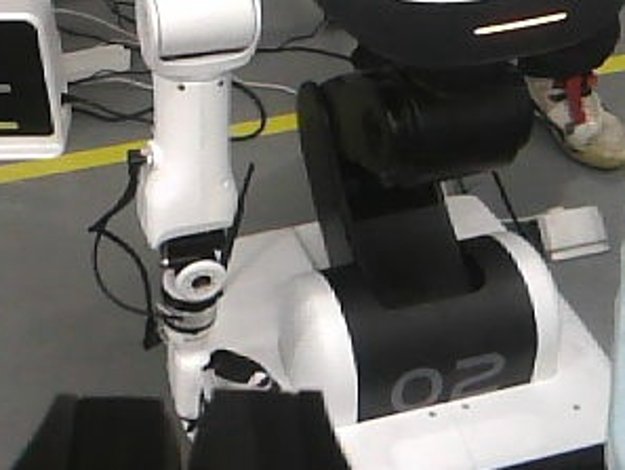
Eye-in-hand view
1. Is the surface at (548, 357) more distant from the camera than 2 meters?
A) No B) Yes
A) No
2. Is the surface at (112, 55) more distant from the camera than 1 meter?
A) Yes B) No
A) Yes
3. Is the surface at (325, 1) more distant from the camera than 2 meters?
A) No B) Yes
A) No
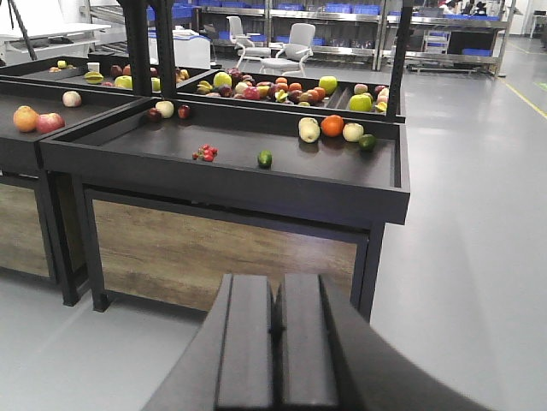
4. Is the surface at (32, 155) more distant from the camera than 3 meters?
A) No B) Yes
A) No
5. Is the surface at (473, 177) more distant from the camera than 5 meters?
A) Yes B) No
B) No
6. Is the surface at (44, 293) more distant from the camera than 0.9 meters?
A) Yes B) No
A) Yes
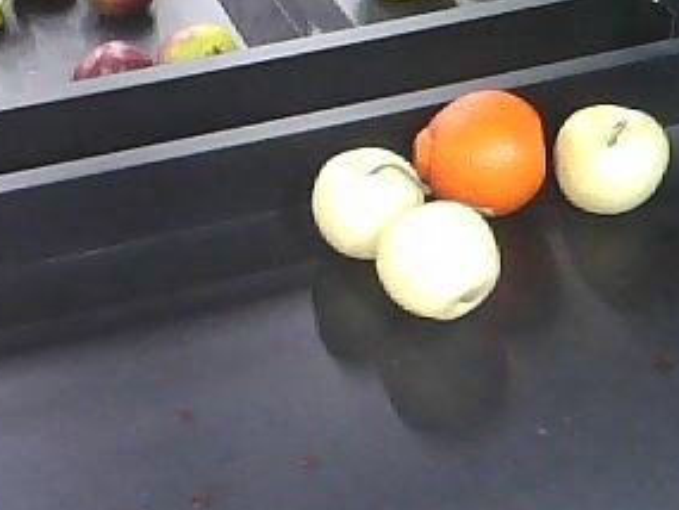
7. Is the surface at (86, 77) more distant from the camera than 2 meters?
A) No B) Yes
A) No
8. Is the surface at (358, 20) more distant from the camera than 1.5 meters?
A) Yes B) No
B) No
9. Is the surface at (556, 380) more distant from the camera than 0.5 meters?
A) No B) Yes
B) Yes
